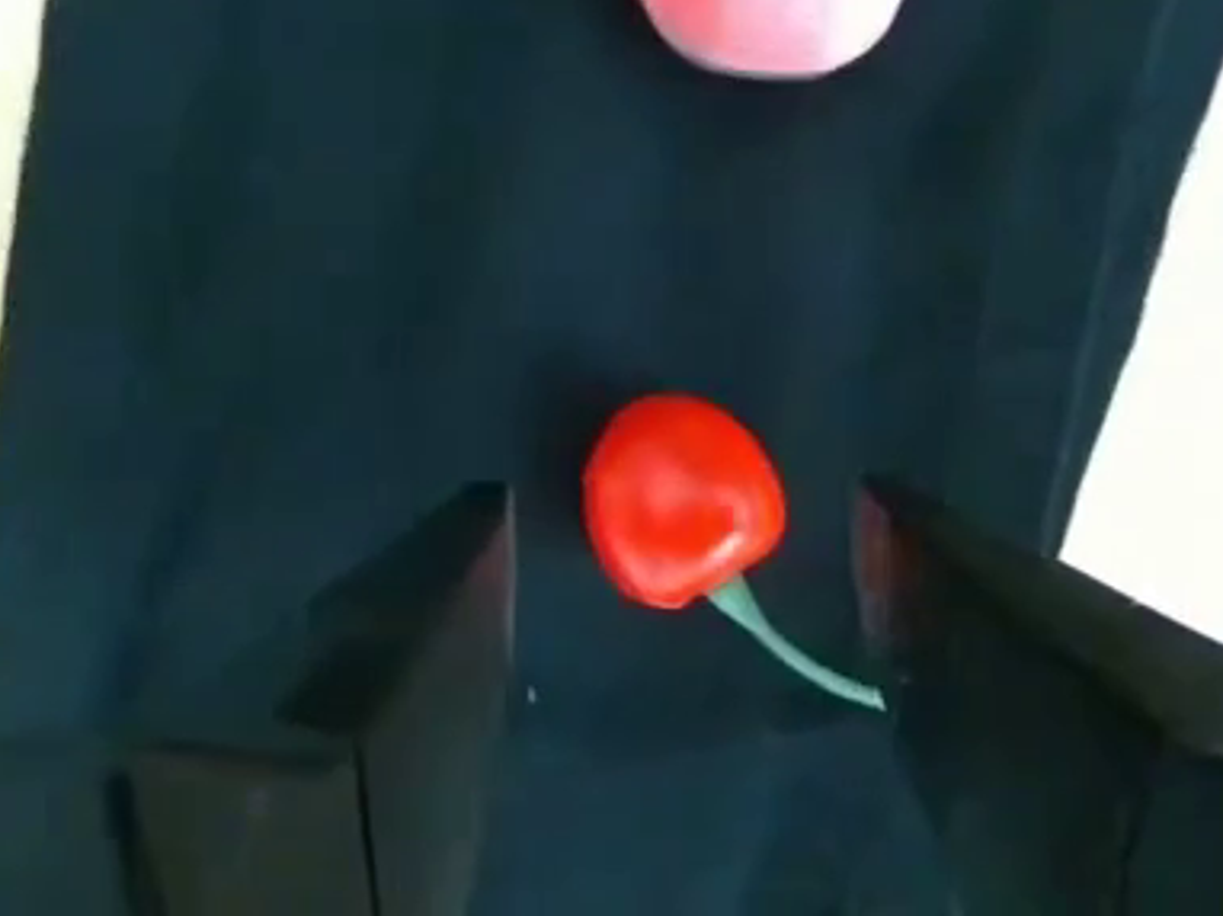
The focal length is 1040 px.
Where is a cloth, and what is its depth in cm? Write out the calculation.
Location: (411, 222)
Edge pixels: (21, 220), (1116, 368)
Size in pixels = √((1116 − 21)² + (368 − 220)²) = 1105 px
Physical size ≈ 15.1 cm
Depth = focal length × physical size ÷ size in pixels = 1040 × 15.1 ÷ 1105 = 14.2 cm
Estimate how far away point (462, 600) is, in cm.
7.9
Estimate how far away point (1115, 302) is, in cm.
13.4
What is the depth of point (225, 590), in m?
0.140
